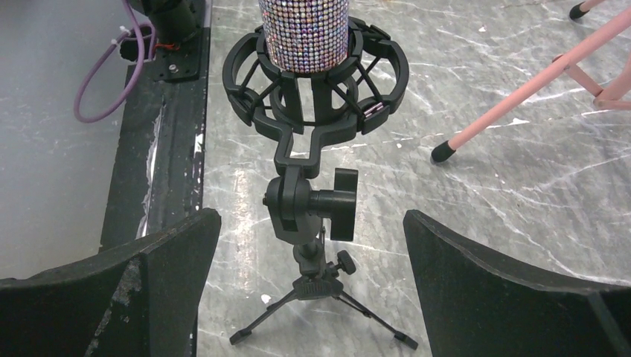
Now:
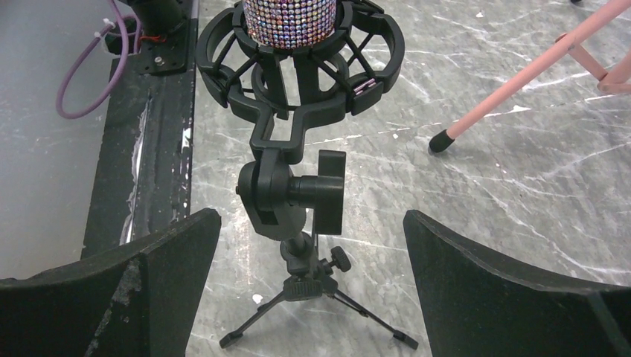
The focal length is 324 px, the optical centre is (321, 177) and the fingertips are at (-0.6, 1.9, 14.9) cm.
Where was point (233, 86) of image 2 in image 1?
[257, 108]
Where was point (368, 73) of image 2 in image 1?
[376, 97]
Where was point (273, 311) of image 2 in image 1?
[281, 310]
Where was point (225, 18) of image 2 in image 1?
[247, 41]
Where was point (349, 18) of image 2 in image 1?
[360, 47]
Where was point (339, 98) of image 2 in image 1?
[351, 120]
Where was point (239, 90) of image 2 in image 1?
[263, 111]
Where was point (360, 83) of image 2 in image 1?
[369, 107]
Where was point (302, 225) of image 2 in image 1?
[317, 232]
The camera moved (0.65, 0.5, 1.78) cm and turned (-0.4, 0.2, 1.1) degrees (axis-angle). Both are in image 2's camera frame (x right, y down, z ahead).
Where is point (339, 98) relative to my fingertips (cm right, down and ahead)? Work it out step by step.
Match in image 1: (351, 120)
Lens distortion: small
Corrected for the turn = (351, 120) rotated by (0.4, -0.2, -1.1) degrees = (349, 117)
Shift in y = 117 − 98 = 19 px
Pixels from centre = 117 − 177 = -60 px
Depth = (focal length × move down − pixels from centre × move ahead) ÷ shift = (324 × 0.5 − (-60) × 1.78) ÷ 19 = (162 − (-106.8)) ÷ 19 = 268.8 ÷ 19 = 14.1 cm
Right of the camera = (x − centre x) × depth ÷ focal length = (339 − 321) × 14.1 ÷ 324 = 0.8 cm
Down from the camera = (y − centre y) × depth ÷ focal length = (98 − 177) × 14.1 ÷ 324 = -3.4 cm
From the fingertips = (right, down, depth) − fingertips = (0.8, -3.4, 14.1) − (-0.6, 1.9, 14.9) = (1.4, -5.3, -0.8) cm
Would closing now pinch that exact spot? no
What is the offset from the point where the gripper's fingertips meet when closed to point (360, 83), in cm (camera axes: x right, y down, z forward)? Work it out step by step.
Match in image 1: (369, 107)
Lens distortion: small
Corrected for the turn = (369, 107) rotated by (0.4, -0.2, -1.1) degrees = (367, 104)
Shift in y = 104 − 83 = 21 px
Pixels from centre = 104 − 177 = -73 px
Depth = (focal length × move down − pixels from centre × move ahead) ÷ shift = (324 × 0.5 − (-73) × 1.78) ÷ 21 = (162 − (-129.94)) ÷ 21 = 291.94 ÷ 21 = 13.9 cm
Right of the camera = (x − centre x) × depth ÷ focal length = (360 − 321) × 13.9 ÷ 324 = 1.7 cm
Down from the camera = (y − centre y) × depth ÷ focal length = (83 − 177) × 13.9 ÷ 324 = -4.0 cm
From the fingertips = (right, down, depth) − fingertips = (1.7, -4.0, 13.9) − (-0.6, 1.9, 14.9) = (2.3, -5.9, -1.0) cm
Would closing now pinch that exact spot? no
